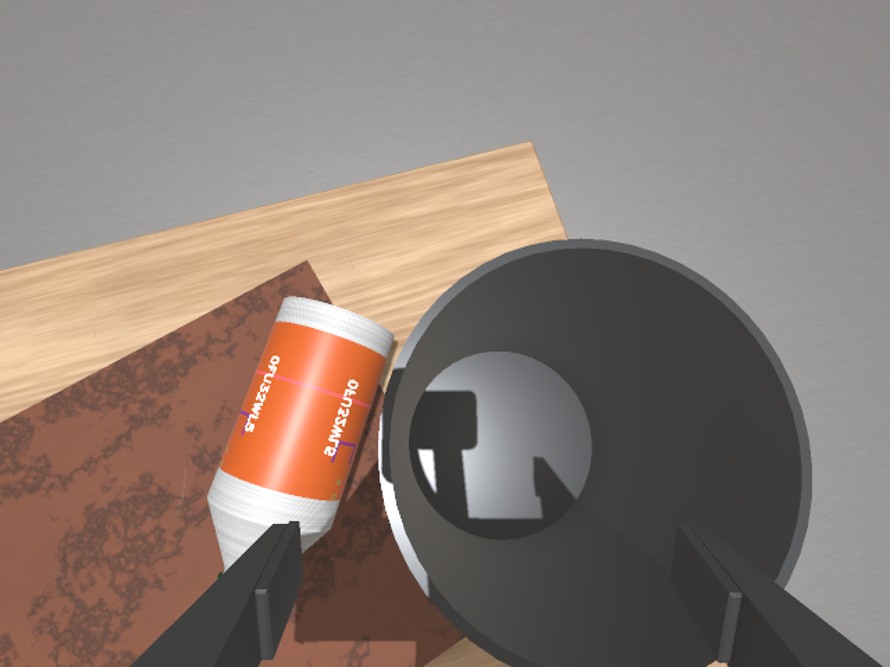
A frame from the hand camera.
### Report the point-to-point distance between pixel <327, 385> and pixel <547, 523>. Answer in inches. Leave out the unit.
7

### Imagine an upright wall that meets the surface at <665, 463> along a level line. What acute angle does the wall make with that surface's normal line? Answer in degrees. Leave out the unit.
90

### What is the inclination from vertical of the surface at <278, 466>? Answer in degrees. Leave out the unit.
83

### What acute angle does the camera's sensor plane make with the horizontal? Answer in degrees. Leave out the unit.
13

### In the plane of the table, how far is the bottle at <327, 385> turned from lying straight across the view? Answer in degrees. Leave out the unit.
73

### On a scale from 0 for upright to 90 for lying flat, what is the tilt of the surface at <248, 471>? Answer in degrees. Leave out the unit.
73

